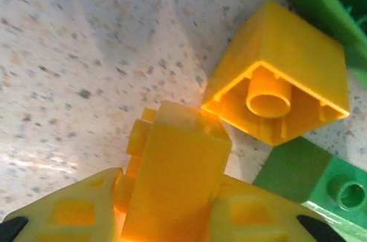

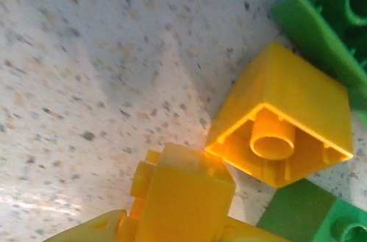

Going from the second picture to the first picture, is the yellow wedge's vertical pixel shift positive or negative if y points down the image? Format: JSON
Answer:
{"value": "negative"}
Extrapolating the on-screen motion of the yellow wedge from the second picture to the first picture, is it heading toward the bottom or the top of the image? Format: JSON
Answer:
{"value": "the top"}
